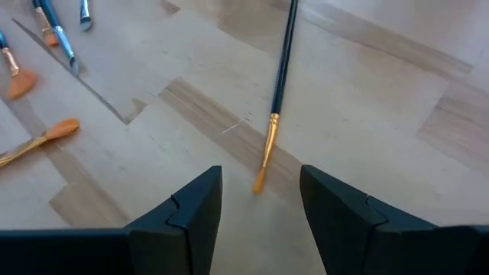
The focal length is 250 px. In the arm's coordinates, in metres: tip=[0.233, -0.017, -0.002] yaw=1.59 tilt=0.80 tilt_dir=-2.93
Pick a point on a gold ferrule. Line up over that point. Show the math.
Gold ferrule: pixel (14, 68)
Spot straight below the gripper: (270, 185)
Offset right in the picture ≈ -0.178 m
Offset up in the picture ≈ 0.087 m
Picture right, in the arm's axes = (cos(yaw), sin(yaw)) = (cos(1.59), sin(1.59)) = (-0.019, 1.000)
Picture up, in the arm's axes = (-sin(yaw), cos(yaw)) = (-1.000, -0.019)
Move = offset right × picture right + offset up × picture up = -0.178 × (-0.019, 1.000) + 0.087 × (-1.000, -0.019) = (-0.084, -0.180) m
Target = tip + move = (0.233, -0.017) + (-0.084, -0.180) = (0.149, -0.197) m
Length of the move = √((-0.084)² + (-0.180)²) = 0.199 m
Lined up to begin with (within 0.02 m)? 0.199 ≥ 0.02, so no
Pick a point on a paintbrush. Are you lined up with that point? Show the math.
Paintbrush: pixel (65, 128)
Spot straight below the gripper: (270, 185)
Offset right in the picture ≈ -0.121 m
Offset up in the picture ≈ 0.036 m
Picture right, in the arm's axes = (cos(yaw), sin(yaw)) = (cos(1.59), sin(1.59)) = (-0.019, 1.000)
Picture up, in the arm's axes = (-sin(yaw), cos(yaw)) = (-1.000, -0.019)
Move = offset right × picture right + offset up × picture up = -0.121 × (-0.019, 1.000) + 0.036 × (-1.000, -0.019) = (-0.034, -0.122) m
Target = tip + move = (0.233, -0.017) + (-0.034, -0.122) = (0.199, -0.139) m
Length of the move = √((-0.034)² + (-0.122)²) = 0.127 m
Lined up (within 0.02 m)? 0.127 ≥ 0.02, so no
